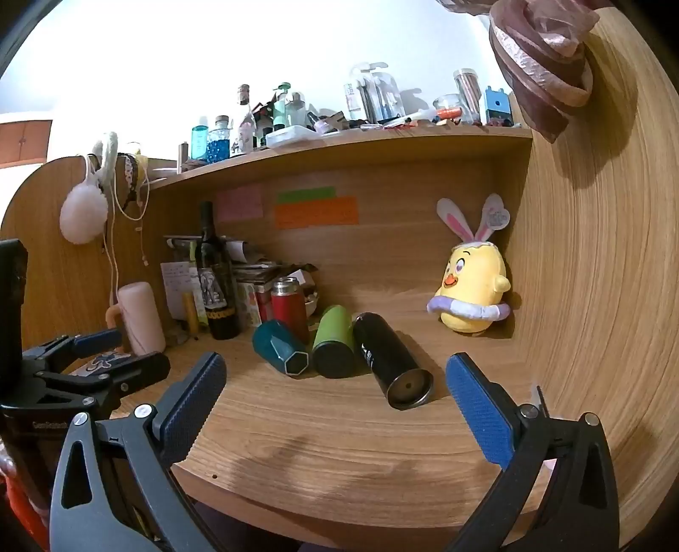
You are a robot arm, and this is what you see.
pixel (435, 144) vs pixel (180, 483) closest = pixel (180, 483)
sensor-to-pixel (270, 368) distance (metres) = 0.41
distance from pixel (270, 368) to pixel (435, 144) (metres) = 0.45
